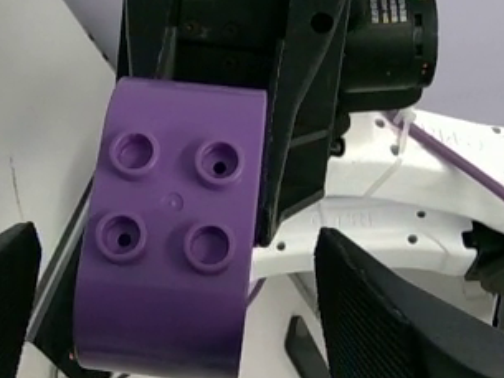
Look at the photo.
What's the z-distance of the purple lego near (x=166, y=253) from the camera? (Unit: inches) No need to be exact. Digits only.
=> 5
